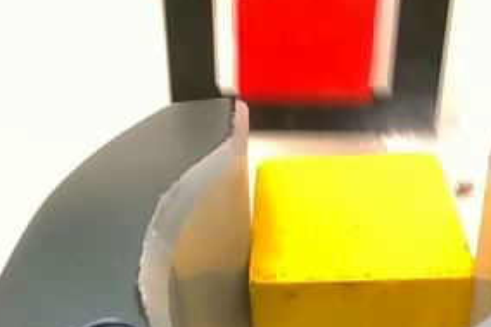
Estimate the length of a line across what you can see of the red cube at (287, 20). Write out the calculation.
Actual size ≈ 4.0 cm
Opposite edges: (235, 20), (374, 20)
Size in pixels = 374 - 235 = 139 px
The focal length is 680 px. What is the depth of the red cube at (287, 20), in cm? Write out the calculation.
Depth = focal length × actual size / size in pixels = 680 × 4.0 / 139 = 19.6 cm
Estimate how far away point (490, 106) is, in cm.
23.0
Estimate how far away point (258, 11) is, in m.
0.197
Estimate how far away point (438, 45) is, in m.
0.221
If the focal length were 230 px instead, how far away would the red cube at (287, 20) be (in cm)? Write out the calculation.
Depth = focal length × actual size / size in pixels = 230 × 4.0 / 139 = 6.6 cm
